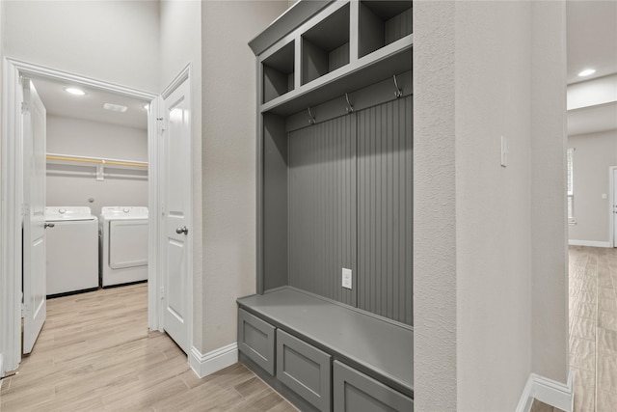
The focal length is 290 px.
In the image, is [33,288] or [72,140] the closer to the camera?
[33,288]

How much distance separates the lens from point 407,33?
148 cm

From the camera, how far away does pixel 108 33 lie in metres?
2.21

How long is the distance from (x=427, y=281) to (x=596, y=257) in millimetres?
6847

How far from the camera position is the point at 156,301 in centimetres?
241

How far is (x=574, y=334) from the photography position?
2.22 metres

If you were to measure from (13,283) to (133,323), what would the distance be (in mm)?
970

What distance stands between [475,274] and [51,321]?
135 inches

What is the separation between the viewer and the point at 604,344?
80.4 inches

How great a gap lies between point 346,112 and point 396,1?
1.91ft

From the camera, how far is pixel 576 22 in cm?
293

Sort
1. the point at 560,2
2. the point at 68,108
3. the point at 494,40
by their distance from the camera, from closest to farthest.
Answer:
the point at 494,40 < the point at 560,2 < the point at 68,108

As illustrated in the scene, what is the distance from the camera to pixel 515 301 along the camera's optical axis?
130 centimetres

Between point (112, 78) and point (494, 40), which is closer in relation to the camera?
point (494, 40)

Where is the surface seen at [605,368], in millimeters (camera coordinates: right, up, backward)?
(1839, -1001, -1769)

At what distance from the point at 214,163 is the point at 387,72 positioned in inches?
45.0

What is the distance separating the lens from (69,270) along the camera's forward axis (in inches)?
131

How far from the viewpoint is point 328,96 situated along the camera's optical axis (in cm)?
177

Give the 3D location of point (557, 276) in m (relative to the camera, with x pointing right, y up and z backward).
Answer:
(1.29, -0.37, -1.49)

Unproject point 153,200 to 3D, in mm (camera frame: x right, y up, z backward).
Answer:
(-1309, 49, -2420)

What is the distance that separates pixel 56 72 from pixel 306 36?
1.76m

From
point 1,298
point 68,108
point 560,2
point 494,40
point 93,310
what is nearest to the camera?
point 494,40

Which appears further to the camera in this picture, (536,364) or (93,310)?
(93,310)
